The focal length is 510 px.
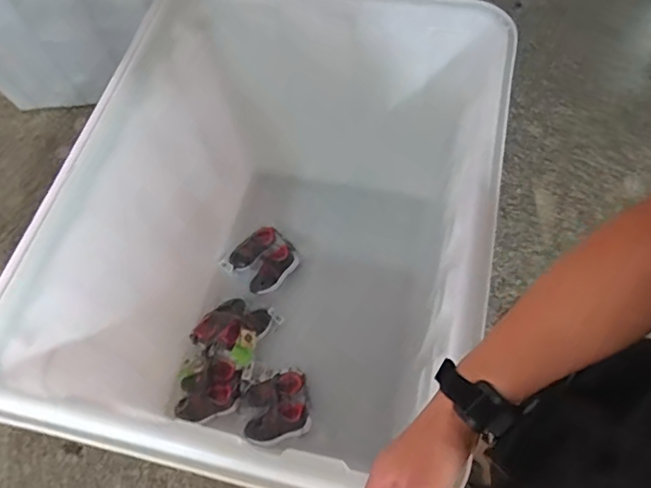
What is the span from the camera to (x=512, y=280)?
4.911ft

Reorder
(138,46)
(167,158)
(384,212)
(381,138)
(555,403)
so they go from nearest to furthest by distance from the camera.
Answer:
(555,403) → (138,46) → (167,158) → (381,138) → (384,212)

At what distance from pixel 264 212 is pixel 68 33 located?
76.6 cm

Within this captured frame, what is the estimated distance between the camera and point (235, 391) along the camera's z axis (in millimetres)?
1311

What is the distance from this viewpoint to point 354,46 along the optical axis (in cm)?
116.0

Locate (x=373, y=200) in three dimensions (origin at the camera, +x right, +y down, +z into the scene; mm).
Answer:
(149, -134, 1584)

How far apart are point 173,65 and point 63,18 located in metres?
0.59

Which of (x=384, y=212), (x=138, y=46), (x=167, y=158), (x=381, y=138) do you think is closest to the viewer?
(x=138, y=46)

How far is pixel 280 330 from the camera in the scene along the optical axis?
4.618 feet

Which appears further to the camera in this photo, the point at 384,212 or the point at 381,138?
the point at 384,212

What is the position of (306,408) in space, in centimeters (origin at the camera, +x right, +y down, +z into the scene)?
(-4.8, 41.4, 129.0)

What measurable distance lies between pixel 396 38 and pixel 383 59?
0.07 metres

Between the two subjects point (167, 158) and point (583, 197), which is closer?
point (167, 158)

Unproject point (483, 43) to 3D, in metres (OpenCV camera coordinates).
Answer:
(0.308, -0.392, 1.001)

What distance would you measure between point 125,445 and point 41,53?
1.33 metres

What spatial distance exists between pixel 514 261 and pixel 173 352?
3.290 ft

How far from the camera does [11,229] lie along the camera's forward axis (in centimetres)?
160.1

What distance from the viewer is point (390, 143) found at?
54.11 inches

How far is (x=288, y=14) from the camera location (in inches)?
45.77

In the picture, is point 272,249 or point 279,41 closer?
point 279,41

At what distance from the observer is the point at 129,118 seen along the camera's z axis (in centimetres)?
106.3

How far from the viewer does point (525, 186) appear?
1650 mm

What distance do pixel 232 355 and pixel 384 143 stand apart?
692 mm
